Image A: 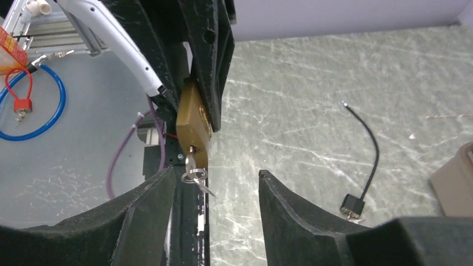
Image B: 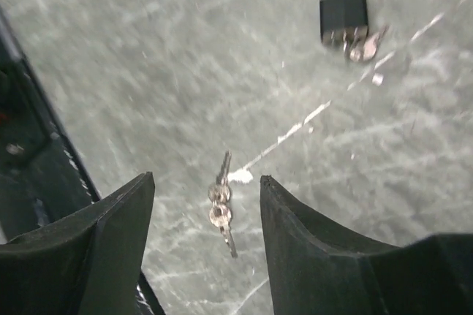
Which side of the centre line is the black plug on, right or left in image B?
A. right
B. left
A
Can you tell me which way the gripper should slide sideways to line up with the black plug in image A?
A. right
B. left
A
